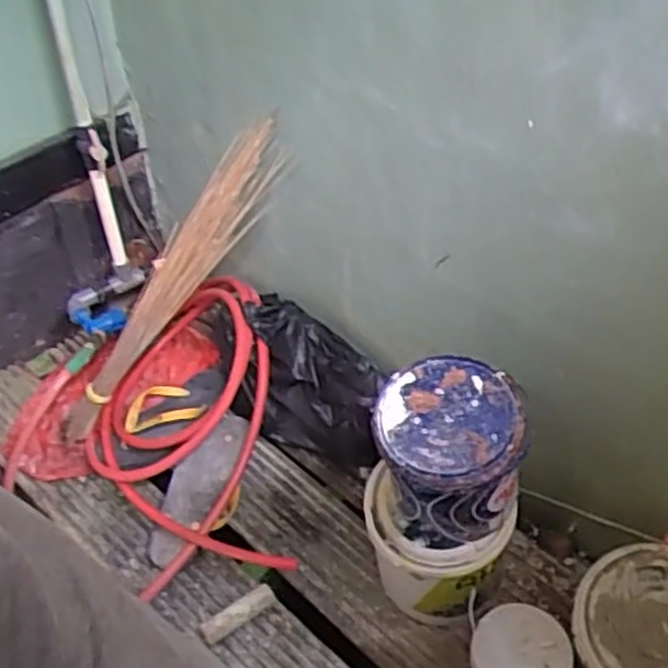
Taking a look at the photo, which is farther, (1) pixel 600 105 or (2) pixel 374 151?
(2) pixel 374 151

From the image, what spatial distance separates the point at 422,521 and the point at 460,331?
0.244 meters

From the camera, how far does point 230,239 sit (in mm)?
1089

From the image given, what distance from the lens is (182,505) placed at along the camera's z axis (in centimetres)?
113.3

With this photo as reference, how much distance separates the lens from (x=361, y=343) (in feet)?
3.826

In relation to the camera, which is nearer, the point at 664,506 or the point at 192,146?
the point at 664,506

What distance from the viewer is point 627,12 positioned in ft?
2.103

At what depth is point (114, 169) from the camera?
1.259 m

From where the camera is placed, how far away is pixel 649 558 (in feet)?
2.958

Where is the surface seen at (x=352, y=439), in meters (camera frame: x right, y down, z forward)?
(0.027, 0.153, 1.156)

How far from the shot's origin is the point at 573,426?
0.960m

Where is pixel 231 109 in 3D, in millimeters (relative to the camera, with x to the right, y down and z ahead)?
(-147, -325, 1143)

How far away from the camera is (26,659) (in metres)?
0.243

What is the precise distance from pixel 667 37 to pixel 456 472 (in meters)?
0.431

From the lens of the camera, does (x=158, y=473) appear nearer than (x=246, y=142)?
No

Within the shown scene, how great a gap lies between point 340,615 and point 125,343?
18.98 inches

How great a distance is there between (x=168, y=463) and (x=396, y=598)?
37.7 cm

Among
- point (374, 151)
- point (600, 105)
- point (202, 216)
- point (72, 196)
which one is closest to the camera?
point (600, 105)

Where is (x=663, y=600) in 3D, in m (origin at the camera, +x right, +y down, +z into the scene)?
(0.357, 0.289, 0.871)

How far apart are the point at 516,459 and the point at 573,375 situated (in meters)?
0.177

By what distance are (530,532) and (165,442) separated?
0.544 metres

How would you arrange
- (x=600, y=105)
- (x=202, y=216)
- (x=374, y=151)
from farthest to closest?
(x=202, y=216)
(x=374, y=151)
(x=600, y=105)

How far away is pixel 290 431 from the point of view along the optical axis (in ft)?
3.977
